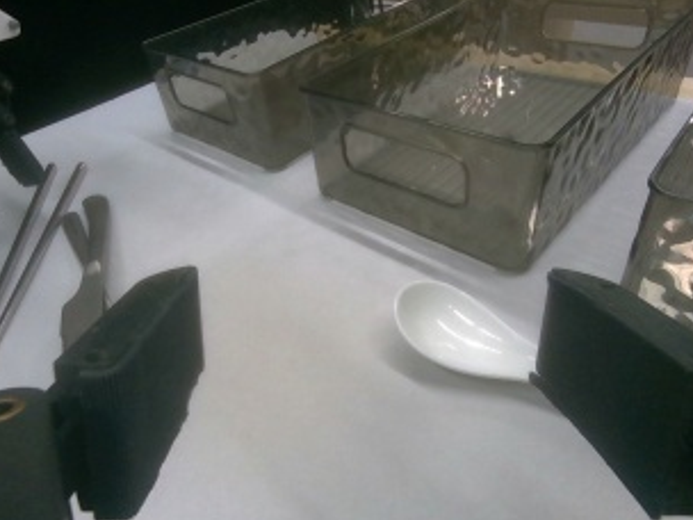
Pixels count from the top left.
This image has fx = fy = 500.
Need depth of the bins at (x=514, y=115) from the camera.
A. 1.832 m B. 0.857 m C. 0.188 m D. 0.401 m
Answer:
D.
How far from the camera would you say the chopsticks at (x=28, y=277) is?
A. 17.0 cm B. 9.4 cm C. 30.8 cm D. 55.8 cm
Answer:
C.
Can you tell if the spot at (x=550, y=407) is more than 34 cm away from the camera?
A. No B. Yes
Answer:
A.
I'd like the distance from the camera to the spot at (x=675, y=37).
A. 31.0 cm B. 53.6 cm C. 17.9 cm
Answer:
A.
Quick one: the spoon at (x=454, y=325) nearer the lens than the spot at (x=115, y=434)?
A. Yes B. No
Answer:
B.
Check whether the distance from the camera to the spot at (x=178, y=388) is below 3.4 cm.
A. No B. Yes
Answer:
A.
